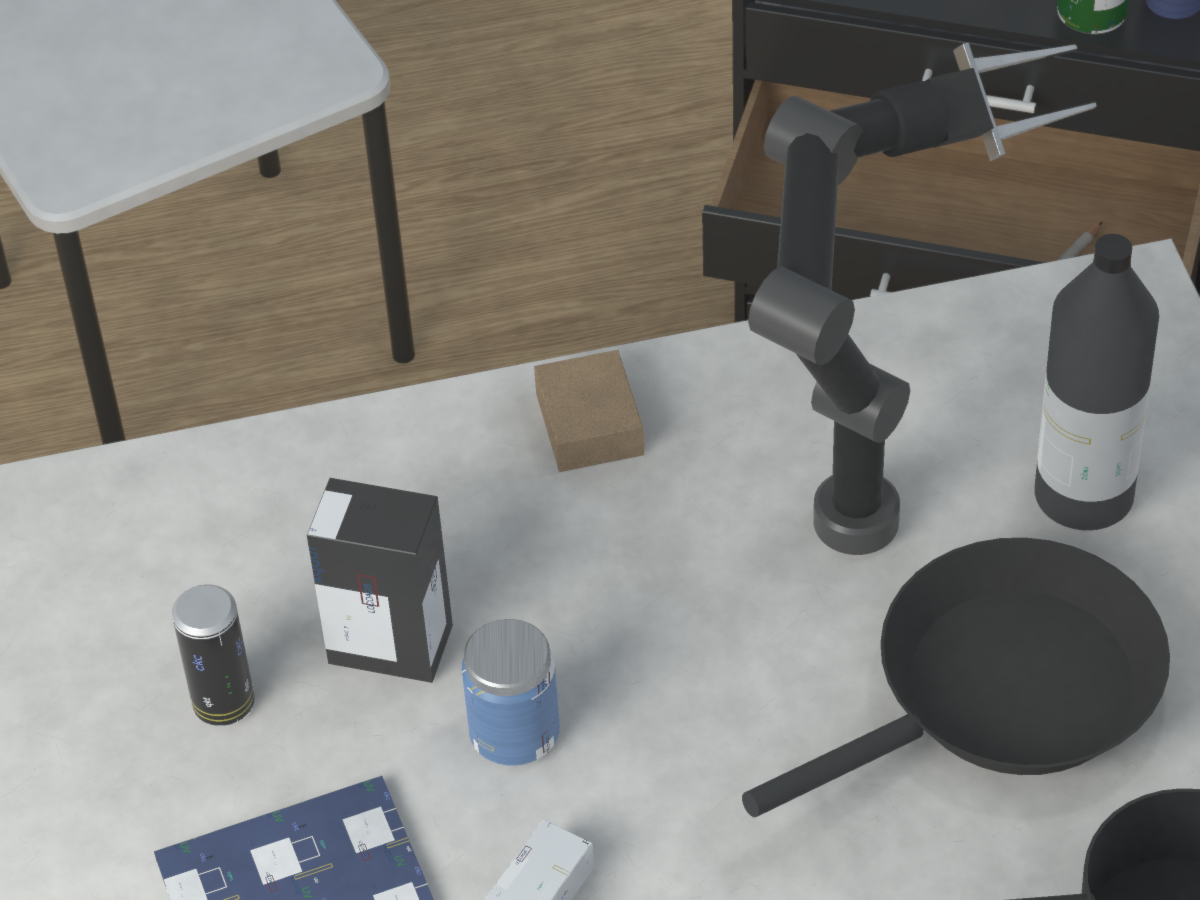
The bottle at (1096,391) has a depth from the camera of 8.8 feet.
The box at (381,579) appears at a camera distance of 8.7 feet.
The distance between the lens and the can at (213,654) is 8.7 feet.
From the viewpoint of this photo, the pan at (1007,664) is 9.0 feet away.
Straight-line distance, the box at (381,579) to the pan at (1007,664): 1.8 feet.
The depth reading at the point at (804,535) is 9.3 feet.
